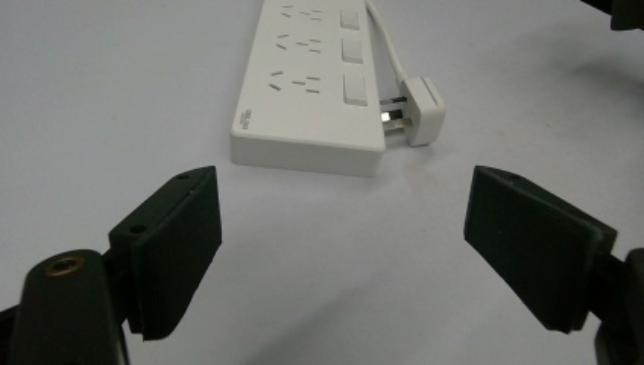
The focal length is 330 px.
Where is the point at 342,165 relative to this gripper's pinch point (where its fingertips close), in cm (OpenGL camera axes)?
(0.2, 1.2, -7.9)

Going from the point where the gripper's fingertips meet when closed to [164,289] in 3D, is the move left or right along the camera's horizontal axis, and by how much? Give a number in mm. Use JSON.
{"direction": "left", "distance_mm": 44}

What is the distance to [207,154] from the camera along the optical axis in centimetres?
19.4

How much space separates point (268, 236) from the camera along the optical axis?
16.8 centimetres

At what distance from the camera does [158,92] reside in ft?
0.72

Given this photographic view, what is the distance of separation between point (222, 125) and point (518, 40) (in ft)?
1.01

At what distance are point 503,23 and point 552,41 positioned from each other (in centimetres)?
5.2

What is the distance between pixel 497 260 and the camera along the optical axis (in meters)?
0.09

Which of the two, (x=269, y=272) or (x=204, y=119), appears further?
(x=204, y=119)

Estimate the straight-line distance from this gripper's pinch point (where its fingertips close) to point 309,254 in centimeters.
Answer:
6.5

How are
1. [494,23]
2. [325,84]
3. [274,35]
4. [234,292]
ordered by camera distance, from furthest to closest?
[494,23], [274,35], [325,84], [234,292]

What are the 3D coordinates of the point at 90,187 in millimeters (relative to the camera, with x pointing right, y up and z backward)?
(-121, -3, -171)

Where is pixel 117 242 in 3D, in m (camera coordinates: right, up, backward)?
(-0.042, -0.012, -0.067)

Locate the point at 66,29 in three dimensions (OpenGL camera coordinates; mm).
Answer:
(-191, 114, -244)

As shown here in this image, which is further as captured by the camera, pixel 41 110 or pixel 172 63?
pixel 172 63

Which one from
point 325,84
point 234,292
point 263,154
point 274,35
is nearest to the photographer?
point 234,292

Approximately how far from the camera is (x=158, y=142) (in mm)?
195

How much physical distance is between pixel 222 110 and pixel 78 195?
0.309 ft

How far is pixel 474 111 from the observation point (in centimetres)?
25.0

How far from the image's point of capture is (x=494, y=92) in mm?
270

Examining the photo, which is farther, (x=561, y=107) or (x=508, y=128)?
(x=561, y=107)

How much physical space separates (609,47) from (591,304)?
1.357 feet

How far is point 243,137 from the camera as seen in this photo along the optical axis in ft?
0.58

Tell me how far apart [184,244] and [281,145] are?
10.6cm

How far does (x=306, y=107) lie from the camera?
193mm

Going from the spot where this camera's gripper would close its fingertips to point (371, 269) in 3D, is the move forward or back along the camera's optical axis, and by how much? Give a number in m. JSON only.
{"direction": "forward", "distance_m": 0.052}

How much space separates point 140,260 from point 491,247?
0.09 metres
